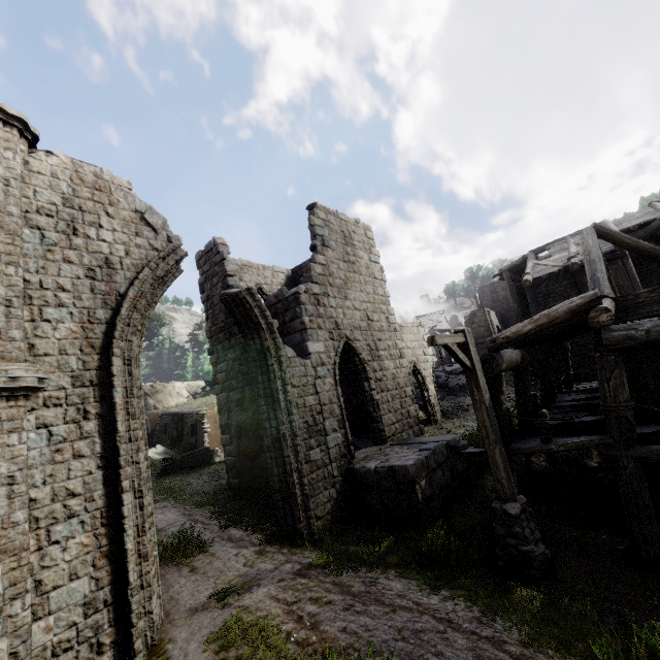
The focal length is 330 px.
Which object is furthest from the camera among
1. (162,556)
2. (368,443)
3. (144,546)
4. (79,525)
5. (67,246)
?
(368,443)

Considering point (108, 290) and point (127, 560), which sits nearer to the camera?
point (127, 560)

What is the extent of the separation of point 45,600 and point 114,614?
1.07 meters

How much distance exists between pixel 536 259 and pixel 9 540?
30134 millimetres

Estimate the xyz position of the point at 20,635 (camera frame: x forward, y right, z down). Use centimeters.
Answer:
(448, -420, 415)

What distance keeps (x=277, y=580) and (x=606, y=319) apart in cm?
855

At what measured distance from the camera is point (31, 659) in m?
4.55

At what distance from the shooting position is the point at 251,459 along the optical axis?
12391mm

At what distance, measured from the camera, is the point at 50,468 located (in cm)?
530

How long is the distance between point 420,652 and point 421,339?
15683 millimetres

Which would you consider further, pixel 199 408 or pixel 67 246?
pixel 199 408

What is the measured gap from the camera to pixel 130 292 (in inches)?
265

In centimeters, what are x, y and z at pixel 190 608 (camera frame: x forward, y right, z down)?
(628, -266, 531)

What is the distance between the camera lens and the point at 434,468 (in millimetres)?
9516

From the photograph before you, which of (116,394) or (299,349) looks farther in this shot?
(299,349)

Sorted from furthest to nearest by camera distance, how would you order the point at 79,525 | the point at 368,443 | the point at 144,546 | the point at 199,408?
1. the point at 199,408
2. the point at 368,443
3. the point at 144,546
4. the point at 79,525

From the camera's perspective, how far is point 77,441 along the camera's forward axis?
5648 millimetres

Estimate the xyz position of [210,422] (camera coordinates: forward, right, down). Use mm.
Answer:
(19672, -7100, 5502)

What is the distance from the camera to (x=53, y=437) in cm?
543

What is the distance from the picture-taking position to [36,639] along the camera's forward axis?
4.67 metres

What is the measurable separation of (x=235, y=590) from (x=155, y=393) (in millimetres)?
33357

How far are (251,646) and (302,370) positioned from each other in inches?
242

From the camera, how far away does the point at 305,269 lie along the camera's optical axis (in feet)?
60.9
